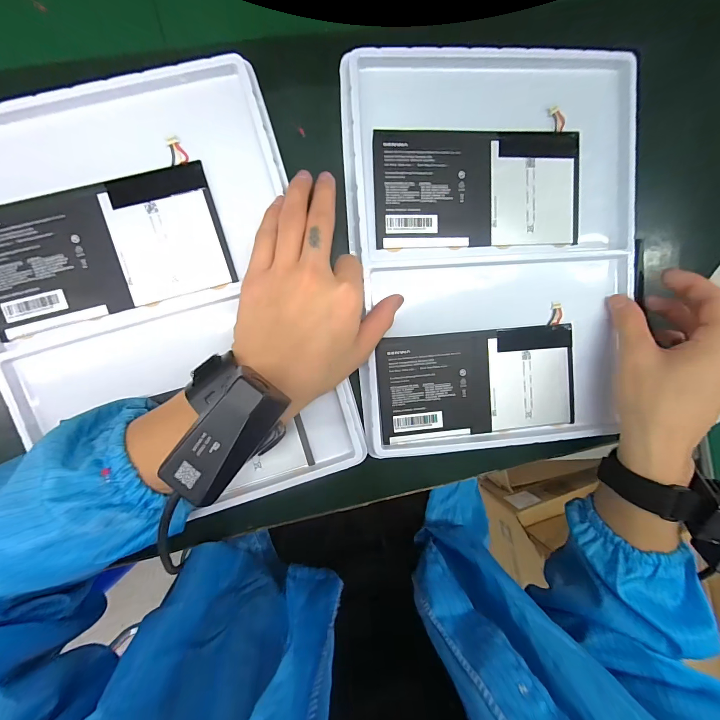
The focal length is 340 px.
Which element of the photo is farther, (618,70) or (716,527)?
(618,70)

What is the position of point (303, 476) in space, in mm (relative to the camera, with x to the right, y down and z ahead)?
(-48, 98, 286)

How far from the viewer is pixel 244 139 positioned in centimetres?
25.2

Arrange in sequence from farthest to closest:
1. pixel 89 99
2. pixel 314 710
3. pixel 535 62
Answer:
pixel 535 62, pixel 89 99, pixel 314 710

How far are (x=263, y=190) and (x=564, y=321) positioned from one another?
275mm

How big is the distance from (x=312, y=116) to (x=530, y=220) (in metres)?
0.200

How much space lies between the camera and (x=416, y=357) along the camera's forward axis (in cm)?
29.0

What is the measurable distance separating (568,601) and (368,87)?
1.503 feet

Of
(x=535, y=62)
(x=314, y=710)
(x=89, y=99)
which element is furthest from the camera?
(x=535, y=62)

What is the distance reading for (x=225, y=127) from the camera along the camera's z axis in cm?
25.0

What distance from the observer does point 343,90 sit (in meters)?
0.267

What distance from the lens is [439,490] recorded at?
400 millimetres

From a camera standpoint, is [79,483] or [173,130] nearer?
[79,483]

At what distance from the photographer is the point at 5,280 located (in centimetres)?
24.4

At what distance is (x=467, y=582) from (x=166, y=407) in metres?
0.279

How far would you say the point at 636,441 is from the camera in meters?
0.263

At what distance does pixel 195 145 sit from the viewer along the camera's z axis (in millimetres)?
252

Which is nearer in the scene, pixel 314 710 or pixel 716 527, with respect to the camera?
pixel 314 710

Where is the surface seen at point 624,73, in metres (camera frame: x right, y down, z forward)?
(0.217, -0.235, 0.279)

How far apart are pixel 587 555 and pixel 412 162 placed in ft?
1.181

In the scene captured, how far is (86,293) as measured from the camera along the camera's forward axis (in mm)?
254

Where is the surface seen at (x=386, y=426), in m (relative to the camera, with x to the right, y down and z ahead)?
(0.023, 0.058, 0.293)

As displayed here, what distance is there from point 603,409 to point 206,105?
406 millimetres
